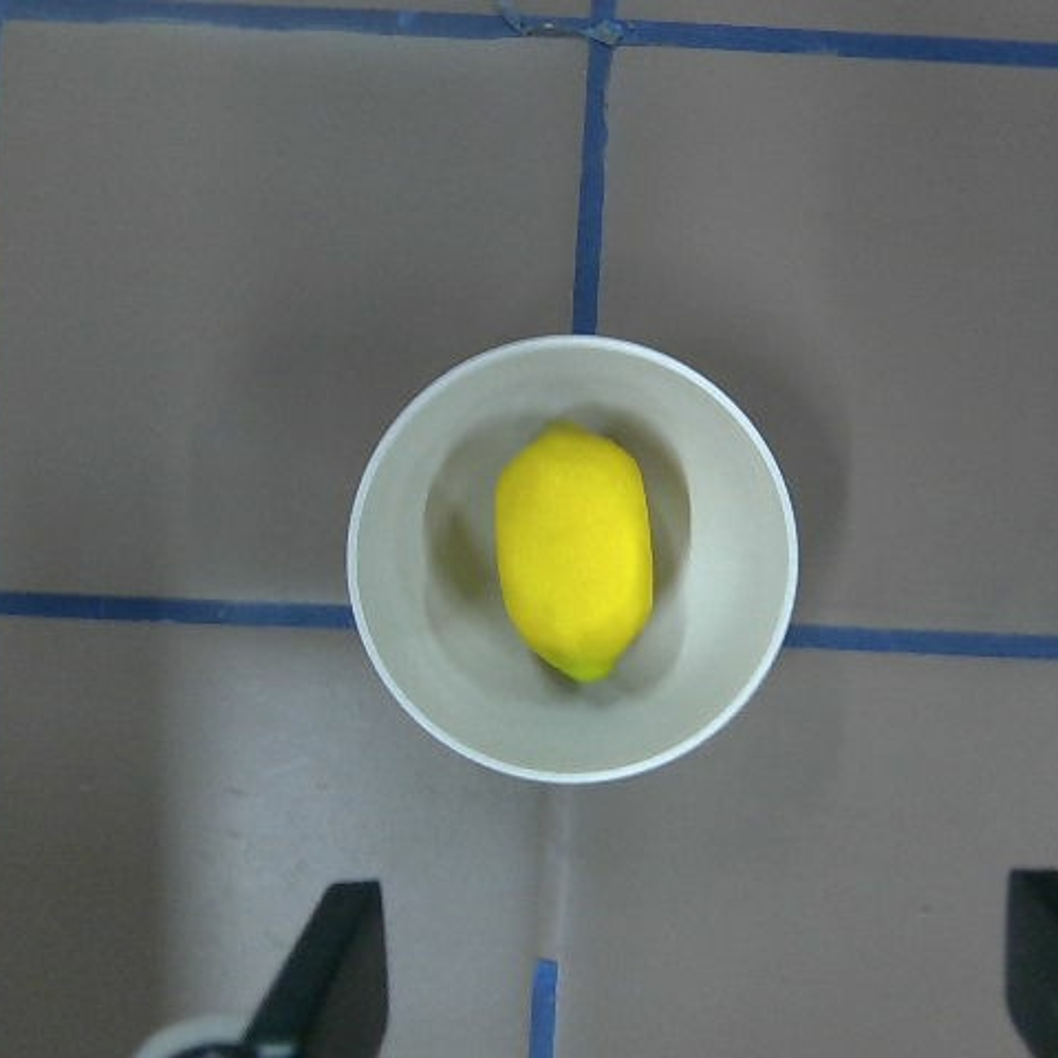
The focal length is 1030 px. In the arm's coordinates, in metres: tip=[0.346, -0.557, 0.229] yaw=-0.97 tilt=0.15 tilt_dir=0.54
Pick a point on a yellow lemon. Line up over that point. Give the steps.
Yellow lemon: at (571, 501)
Spot straight below the gripper: (642, 706)
Error right in the image ≈ -0.023 m
Error up in the image ≈ 0.075 m
Image right, in the arm's axes = (cos(yaw), sin(yaw)) = (cos(-0.97), sin(-0.97)) = (0.565, -0.825)
Image up, in the arm's axes = (-sin(yaw), cos(yaw)) = (0.825, 0.565)
Move = error right × image right + error up × image up = -0.023 × (0.565, -0.825) + 0.075 × (0.825, 0.565) = (0.049, 0.061) m
Goal = tip + move = (0.346, -0.557) + (0.049, 0.061) = (0.395, -0.496) m
Distance to move = √(0.049² + 0.061²) = 0.078 m
Lined up before the move (within 0.02 m)? 0.078 ≥ 0.02, so no
